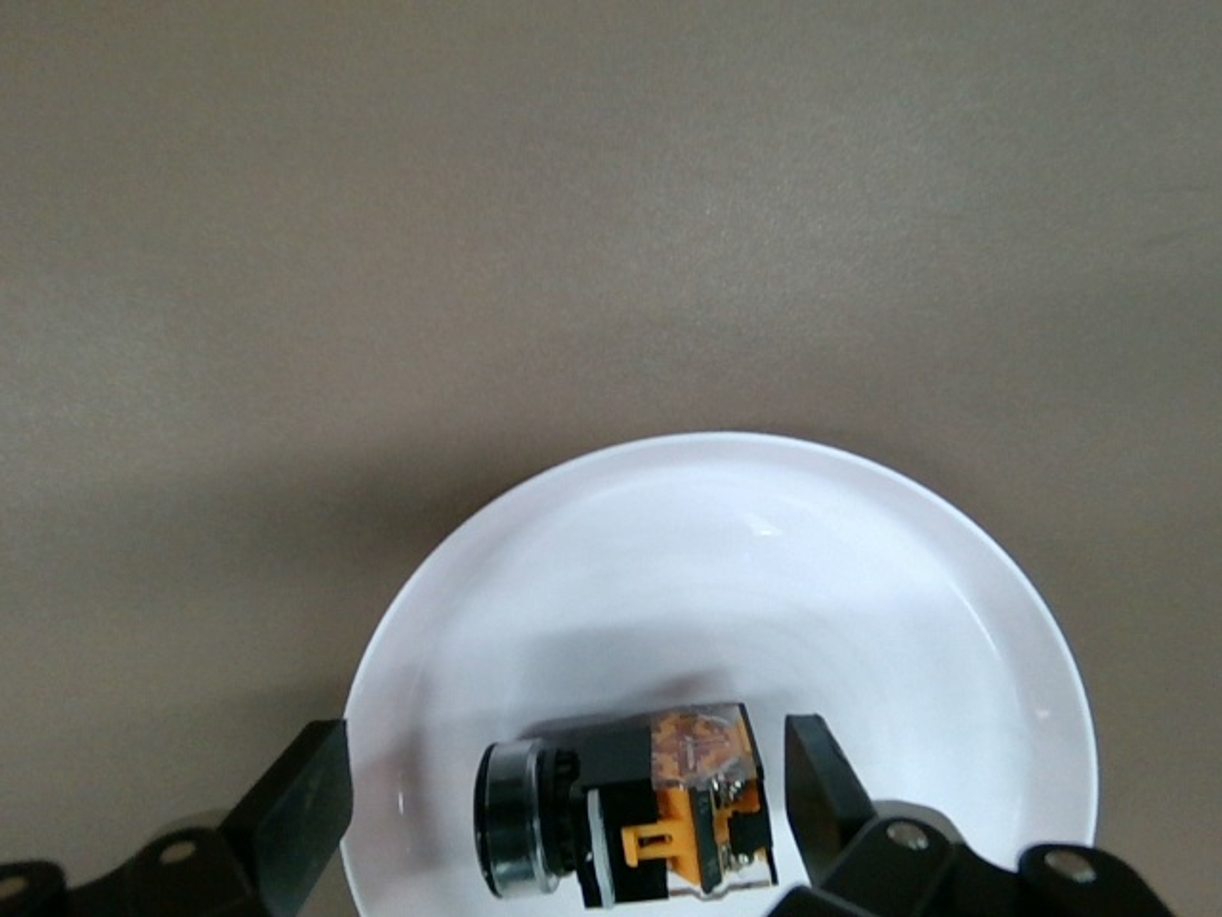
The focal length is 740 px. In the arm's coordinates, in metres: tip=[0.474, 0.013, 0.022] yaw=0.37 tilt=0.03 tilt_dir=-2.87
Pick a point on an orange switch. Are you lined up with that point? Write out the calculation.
Orange switch: at (638, 805)
Where the gripper would land: (575, 678)
Offset right in the picture ≈ 0.016 m
Offset up in the picture ≈ -0.020 m
Picture right, in the arm's axes = (cos(yaw), sin(yaw)) = (cos(0.37), sin(0.37)) = (0.932, 0.362)
Picture up, in the arm's axes = (-sin(yaw), cos(yaw)) = (-0.362, 0.932)
Move = offset right × picture right + offset up × picture up = 0.016 × (0.932, 0.362) + (-0.020) × (-0.362, 0.932) = (0.022, -0.013) m
Target = tip + move = (0.474, 0.013) + (0.022, -0.013) = (0.496, 0.000) m
Distance to move = √(0.022² + (-0.013)²) = 0.026 m
Lined up (within 0.02 m)? 0.026 ≥ 0.02, so no
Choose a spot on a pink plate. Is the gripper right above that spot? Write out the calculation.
Pink plate: at (896, 572)
Where the gripper would land: (575, 678)
Offset right in the picture ≈ 0.082 m
Offset up in the picture ≈ 0.028 m
Picture right, in the arm's axes = (cos(yaw), sin(yaw)) = (cos(0.37), sin(0.37)) = (0.932, 0.362)
Picture up, in the arm's axes = (-sin(yaw), cos(yaw)) = (-0.362, 0.932)
Move = offset right × picture right + offset up × picture up = 0.082 × (0.932, 0.362) + 0.028 × (-0.362, 0.932) = (0.066, 0.056) m
Target = tip + move = (0.474, 0.013) + (0.066, 0.056) = (0.540, 0.069) m
Distance to move = √(0.066² + 0.056²) = 0.087 m
Lined up (within 0.02 m)? 0.087 ≥ 0.02, so no
